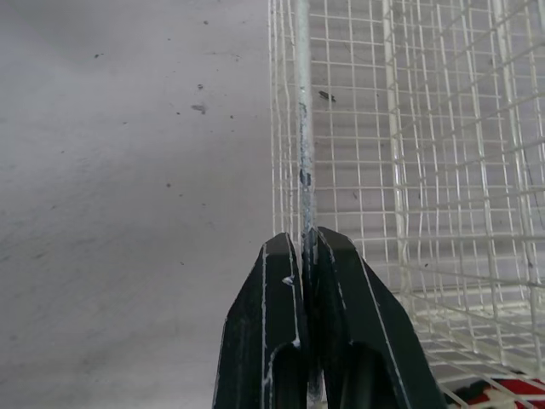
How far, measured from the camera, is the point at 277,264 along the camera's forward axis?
0.073 metres

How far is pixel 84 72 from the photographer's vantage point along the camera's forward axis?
0.535 feet

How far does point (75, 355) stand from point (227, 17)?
18.5cm

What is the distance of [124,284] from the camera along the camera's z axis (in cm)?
15.8

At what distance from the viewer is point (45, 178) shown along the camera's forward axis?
0.157 meters

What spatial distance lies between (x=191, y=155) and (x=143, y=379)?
109 millimetres

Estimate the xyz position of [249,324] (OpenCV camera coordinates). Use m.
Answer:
(-0.004, 0.022, 0.062)

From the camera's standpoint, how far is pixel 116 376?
6.02 inches

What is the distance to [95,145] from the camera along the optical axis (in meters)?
0.161

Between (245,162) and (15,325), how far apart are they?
0.130m

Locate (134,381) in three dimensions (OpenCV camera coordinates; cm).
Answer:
(-6.4, 8.1, 15.4)

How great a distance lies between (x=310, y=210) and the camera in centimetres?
7.8

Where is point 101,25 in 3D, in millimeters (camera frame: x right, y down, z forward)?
(-86, -92, 166)

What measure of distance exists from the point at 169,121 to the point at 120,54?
0.137 ft

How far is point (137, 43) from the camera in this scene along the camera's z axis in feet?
0.552

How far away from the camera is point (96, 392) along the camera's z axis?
151mm

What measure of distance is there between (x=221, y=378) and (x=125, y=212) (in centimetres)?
12.4

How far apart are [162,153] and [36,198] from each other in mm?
62
